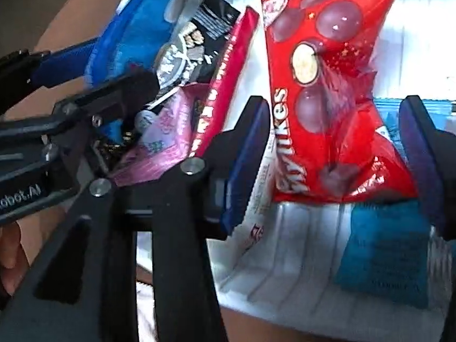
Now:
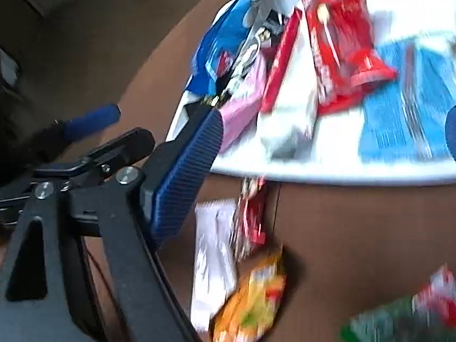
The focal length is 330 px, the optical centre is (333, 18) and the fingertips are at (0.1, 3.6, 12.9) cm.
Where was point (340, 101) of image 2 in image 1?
[315, 199]
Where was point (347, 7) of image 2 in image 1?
[351, 49]
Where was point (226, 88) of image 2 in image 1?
[134, 126]
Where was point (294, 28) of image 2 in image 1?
[242, 44]
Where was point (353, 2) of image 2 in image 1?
[362, 37]
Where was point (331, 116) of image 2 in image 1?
[295, 206]
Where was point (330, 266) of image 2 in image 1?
out of view
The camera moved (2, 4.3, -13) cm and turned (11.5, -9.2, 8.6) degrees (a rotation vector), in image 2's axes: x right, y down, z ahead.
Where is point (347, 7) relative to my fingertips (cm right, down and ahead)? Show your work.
Match in image 1: (351, 49)
Lens distortion: small
Corrected for the turn = (351, 49) rotated by (-11.5, 9.2, -8.6) degrees = (417, 112)
Disparity in y = 112 − 7 = 105 px
Pixels from centre = 112 − 18 = 94 px
Depth = (focal length × move down − pixels from centre × move ahead) / disparity = (330 × 4.3 − 94 × (-13)) / 105 = (1419 − (-1222)) / 105 = 2641 / 105 = 25.2 cm
Right of the camera = (x − centre x) × depth / focal length = (347 − 333) × 25.2 / 330 = 1.1 cm
Down from the camera = (y − centre y) × depth / focal length = (7 − 18) × 25.2 / 330 = -0.8 cm
Offset = (right, down, depth) − fingertips = (1.1, -0.8, 25.2) − (0.1, 3.6, 12.9) = (1.0, -4.4, 12.3) cm
Is that point where the fingertips would close? no
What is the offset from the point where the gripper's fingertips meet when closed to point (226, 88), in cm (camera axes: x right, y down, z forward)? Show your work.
Match in image 1: (134, 126)
Lens distortion: too large to triangulate
Depth ≈ 27.5 cm
Right of the camera ≈ -9.5 cm
Down from the camera ≈ 6.1 cm
Offset = (right, down, depth) − fingertips = (-9.5, 6.1, 27.5) − (0.1, 3.6, 12.9) = (-9.6, 2.5, 14.6) cm
Is that point where the fingertips would close? no
